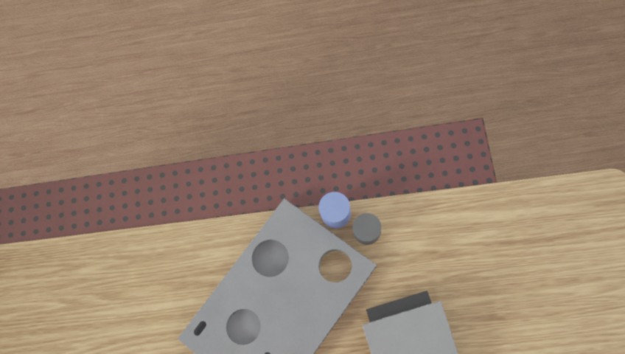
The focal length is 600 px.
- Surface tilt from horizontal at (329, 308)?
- 0°
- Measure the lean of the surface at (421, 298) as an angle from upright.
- 90°
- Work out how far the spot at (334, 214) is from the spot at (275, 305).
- 10 cm
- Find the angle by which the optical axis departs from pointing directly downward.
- 17°
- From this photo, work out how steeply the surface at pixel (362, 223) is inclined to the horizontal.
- 0°
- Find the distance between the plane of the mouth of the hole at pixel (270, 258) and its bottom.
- 1 cm
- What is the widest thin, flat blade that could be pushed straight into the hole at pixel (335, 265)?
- 3 cm
